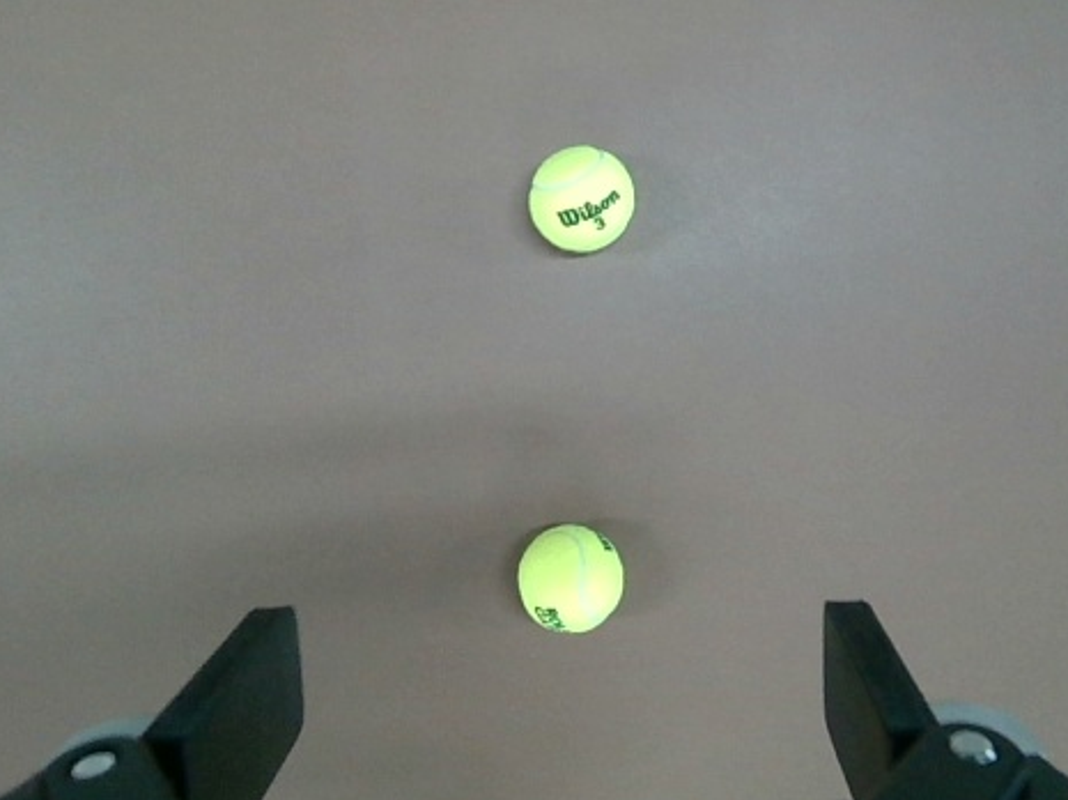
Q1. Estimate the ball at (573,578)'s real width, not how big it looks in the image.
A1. 0.068 meters.

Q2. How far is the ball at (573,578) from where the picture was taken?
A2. 0.554 meters.

